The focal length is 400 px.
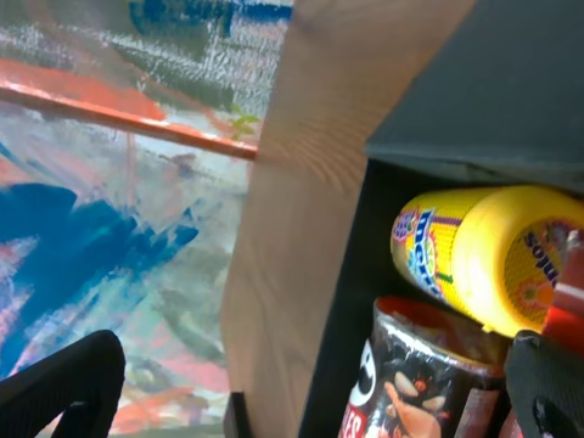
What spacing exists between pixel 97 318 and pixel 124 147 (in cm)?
42.0

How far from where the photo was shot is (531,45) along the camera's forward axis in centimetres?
14.0

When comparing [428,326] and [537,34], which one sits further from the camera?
[428,326]

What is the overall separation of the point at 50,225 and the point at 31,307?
20.3cm

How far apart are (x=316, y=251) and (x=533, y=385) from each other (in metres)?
0.38

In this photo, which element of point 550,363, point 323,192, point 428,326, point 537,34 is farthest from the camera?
point 323,192

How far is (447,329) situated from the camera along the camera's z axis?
0.18 meters

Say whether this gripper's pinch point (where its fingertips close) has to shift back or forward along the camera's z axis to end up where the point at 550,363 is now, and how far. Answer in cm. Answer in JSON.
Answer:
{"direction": "back", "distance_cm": 2.2}

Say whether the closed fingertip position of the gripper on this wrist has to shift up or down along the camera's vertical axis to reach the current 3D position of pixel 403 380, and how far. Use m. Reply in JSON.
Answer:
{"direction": "down", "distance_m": 0.038}

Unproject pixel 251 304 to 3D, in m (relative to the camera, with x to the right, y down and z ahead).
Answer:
(-0.071, 0.152, 0.707)

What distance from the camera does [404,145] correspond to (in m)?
0.17

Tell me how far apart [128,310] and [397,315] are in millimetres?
931

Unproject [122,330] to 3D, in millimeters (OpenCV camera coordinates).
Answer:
(-417, 275, 997)

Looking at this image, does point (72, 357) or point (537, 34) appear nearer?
point (72, 357)

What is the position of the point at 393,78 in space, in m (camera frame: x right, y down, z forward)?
(0.094, -0.130, 0.358)

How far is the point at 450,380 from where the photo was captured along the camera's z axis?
0.529ft

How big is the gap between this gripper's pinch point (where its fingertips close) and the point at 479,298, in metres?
0.07

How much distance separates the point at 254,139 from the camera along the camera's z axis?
0.92 m

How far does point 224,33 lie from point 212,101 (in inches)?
5.64

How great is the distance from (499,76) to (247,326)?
24.65 inches

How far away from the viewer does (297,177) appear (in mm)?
579

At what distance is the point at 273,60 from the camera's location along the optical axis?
2.867ft

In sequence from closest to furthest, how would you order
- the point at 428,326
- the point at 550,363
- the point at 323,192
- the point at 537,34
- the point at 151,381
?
the point at 550,363, the point at 537,34, the point at 428,326, the point at 323,192, the point at 151,381

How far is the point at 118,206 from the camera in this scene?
0.90 meters

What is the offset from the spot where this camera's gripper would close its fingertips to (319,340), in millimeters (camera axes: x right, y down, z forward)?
(24, 93, 319)

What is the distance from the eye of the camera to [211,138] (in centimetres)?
90.2

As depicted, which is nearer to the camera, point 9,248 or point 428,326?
point 428,326
